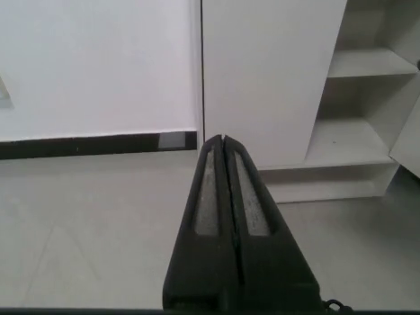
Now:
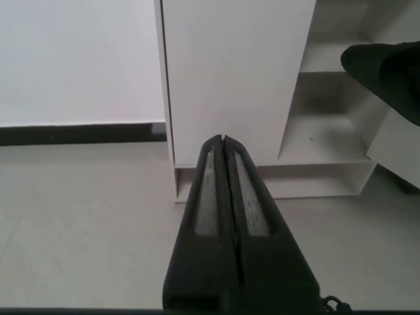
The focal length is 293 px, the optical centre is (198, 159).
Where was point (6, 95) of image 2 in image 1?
[37, 109]
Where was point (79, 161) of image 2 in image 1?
[106, 170]
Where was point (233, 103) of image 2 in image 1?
[263, 109]
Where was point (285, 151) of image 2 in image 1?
[311, 154]
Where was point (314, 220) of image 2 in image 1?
[340, 221]
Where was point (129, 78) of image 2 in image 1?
[155, 89]
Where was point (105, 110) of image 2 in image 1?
[131, 120]
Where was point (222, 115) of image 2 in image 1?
[253, 120]
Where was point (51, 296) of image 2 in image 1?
[90, 301]
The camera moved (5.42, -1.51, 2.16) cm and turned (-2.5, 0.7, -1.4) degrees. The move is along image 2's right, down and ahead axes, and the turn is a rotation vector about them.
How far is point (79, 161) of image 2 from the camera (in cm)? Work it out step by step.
Same point in image 1: (106, 170)
Lens distortion: small
Without the rotation = (106, 170) rotated by (2.5, -0.7, 1.4) degrees = (102, 155)
Parallax in x = 102 - 79 = 23 px
Pixels from centre = 102 - 198 = -96 px
Depth = (focal length * move right - pixels from centre * move ahead) / parallax = (293 * 5.42 - (-96) * 2.16) / 23 = (1588.06 - (-207.36)) / 23 = 1795.42 / 23 = 78.1 cm
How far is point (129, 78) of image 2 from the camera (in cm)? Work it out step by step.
Same point in image 1: (155, 89)
Lens distortion: small
Without the rotation = (155, 89) rotated by (2.5, -0.7, 1.4) degrees = (153, 74)
Parallax in x = 153 - 129 = 24 px
Pixels from centre = 153 - 198 = -45 px
Depth = (focal length * move right - pixels from centre * move ahead) / parallax = (293 * 5.42 - (-45) * 2.16) / 24 = (1588.06 - (-97.2)) / 24 = 1685.26 / 24 = 70.2 cm
